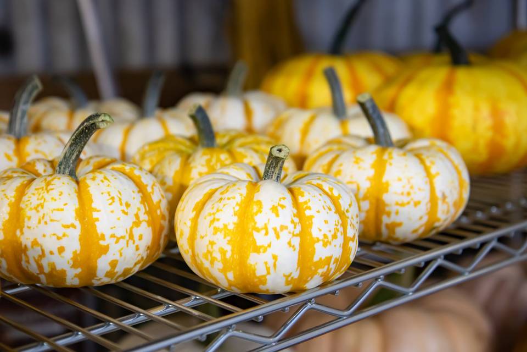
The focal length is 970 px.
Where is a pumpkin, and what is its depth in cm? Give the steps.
Location: (267, 227)
Opposite edges: (174, 226), (357, 229)
Size in the image = sqrt((357 - 174)^2 + (229 - 226)^2) = 183 px
Real size: about 9.2 cm
Distance from the camera = focal length * real size / size in the image = 970 * 9.2 / 183 = 48.8 cm
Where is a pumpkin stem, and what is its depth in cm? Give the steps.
Location: (80, 142)
Opposite edges: (58, 174), (101, 113)
Size in the image = sqrt((101 - 58)^2 + (174 - 113)^2) = 75 px
Real size: about 3.9 cm
Distance from the camera = focal length * real size / size in the image = 970 * 3.9 / 75 = 50.4 cm
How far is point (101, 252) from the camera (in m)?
0.498
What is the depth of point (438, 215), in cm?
58.2
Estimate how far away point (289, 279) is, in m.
0.487
